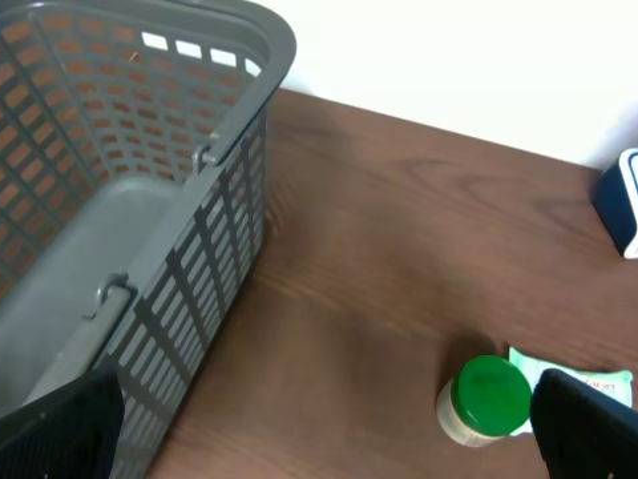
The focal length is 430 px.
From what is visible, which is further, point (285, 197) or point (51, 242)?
point (285, 197)

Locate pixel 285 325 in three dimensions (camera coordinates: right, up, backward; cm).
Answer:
(-3.8, -9.8, -49.5)

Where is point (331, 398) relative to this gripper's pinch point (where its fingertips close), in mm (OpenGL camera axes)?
(13, -133, -356)

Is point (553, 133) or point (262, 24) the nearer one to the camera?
point (262, 24)

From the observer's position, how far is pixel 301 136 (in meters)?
0.663

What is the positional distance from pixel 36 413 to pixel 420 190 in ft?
1.885

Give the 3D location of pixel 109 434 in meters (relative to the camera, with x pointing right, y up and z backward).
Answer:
(-0.046, -0.043, -0.096)

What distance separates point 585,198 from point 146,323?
1.959 feet

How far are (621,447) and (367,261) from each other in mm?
475

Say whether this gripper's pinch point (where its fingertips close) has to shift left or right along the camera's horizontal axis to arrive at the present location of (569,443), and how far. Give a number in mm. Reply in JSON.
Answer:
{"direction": "right", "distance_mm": 48}

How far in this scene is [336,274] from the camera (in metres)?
0.532

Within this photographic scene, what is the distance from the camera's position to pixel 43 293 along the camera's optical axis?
487mm

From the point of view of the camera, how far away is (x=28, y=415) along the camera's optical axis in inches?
2.85

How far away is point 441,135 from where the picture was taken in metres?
0.668

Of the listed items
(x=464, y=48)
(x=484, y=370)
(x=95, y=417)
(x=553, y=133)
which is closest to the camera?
(x=95, y=417)

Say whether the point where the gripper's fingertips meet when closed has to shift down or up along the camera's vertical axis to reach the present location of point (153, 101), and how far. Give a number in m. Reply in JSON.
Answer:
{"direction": "up", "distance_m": 0.176}

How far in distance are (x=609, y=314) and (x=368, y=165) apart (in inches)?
14.15

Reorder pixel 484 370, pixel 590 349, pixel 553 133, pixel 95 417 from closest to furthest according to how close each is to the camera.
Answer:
pixel 95 417, pixel 484 370, pixel 590 349, pixel 553 133

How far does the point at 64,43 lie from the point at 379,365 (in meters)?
0.453

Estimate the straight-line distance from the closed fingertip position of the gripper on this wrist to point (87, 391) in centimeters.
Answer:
4.8

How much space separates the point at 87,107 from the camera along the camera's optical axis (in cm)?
47.0

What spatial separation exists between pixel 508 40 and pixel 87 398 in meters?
0.605

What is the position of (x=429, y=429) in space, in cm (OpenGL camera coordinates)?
(11.3, -19.3, -43.6)

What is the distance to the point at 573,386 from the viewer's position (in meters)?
0.081

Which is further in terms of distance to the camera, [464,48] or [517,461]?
[464,48]

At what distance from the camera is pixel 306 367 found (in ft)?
1.537

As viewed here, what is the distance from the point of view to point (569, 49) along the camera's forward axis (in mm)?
521
